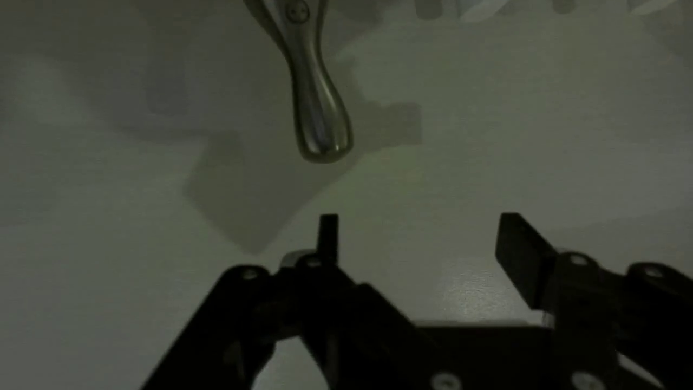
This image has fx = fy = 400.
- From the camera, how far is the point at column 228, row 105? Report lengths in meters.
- 0.290 m
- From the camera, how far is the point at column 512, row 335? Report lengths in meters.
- 0.093 m
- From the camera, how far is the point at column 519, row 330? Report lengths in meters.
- 0.095 m
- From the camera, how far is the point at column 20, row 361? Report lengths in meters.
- 0.263 m
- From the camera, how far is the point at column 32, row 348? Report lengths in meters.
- 0.265 m
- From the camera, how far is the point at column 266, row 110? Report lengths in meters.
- 0.297 m
